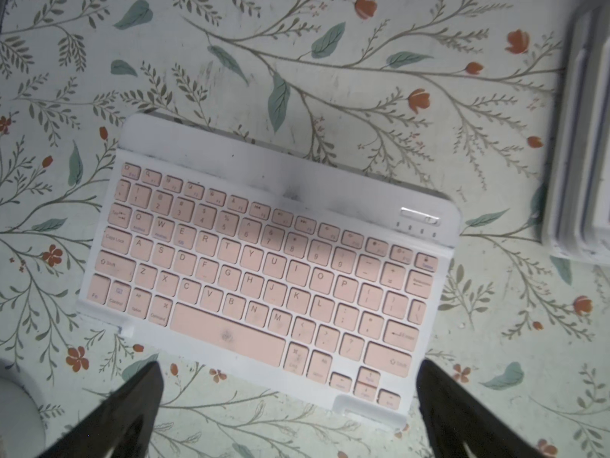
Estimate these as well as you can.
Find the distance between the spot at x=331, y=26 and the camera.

Around 18.6 centimeters

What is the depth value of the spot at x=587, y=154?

Around 15.8 centimeters

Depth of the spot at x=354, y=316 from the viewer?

Around 18.0 centimeters

